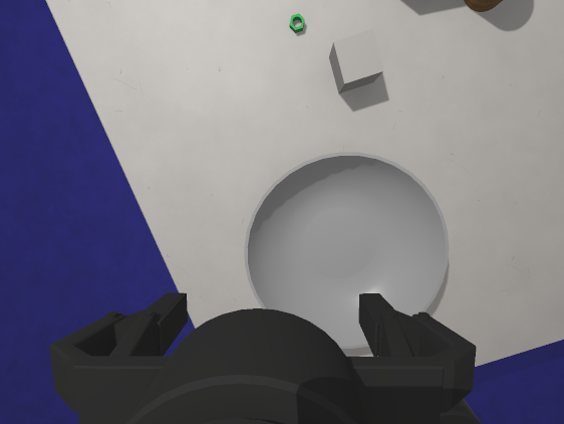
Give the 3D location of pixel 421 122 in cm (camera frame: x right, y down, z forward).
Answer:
(14.1, -9.0, 28.0)

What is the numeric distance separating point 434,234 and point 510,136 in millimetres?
133

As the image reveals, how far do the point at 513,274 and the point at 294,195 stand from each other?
10.10 inches

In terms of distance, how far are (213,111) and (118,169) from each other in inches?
30.95

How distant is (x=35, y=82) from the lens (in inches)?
35.54

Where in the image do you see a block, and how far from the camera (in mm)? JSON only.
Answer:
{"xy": [355, 60], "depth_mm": 242}

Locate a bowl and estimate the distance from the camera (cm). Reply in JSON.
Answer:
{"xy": [345, 242], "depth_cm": 30.1}

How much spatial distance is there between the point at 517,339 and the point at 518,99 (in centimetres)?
26.1

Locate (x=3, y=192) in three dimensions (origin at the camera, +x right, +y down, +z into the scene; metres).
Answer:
(-0.900, -0.063, 0.966)

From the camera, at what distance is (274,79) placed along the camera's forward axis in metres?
0.282

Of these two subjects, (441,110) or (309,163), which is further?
(441,110)

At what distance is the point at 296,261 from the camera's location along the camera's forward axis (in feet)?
1.004

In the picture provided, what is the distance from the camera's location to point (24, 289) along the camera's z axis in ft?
3.346

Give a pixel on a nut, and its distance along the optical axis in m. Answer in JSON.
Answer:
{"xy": [297, 18], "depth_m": 0.269}

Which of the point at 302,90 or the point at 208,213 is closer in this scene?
the point at 302,90

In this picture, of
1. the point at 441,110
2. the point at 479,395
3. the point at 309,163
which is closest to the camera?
the point at 309,163

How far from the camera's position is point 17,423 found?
3.649ft

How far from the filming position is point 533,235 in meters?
0.293

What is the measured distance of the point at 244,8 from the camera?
0.273 m

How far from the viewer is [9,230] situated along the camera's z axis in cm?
98.6
